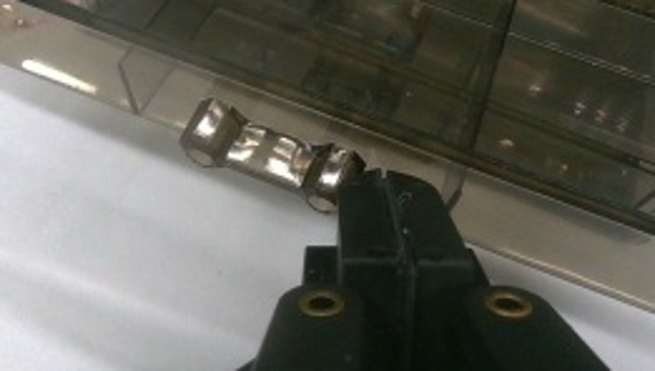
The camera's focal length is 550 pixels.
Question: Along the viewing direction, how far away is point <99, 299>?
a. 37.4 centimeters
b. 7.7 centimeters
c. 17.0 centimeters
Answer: c

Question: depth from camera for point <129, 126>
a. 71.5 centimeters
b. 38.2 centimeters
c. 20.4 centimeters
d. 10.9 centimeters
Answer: c

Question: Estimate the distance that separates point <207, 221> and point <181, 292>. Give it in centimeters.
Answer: 2.6 centimeters

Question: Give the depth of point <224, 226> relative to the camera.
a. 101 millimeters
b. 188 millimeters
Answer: b

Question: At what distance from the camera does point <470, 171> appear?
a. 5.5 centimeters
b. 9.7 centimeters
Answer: b

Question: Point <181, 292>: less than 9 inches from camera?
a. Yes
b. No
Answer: a

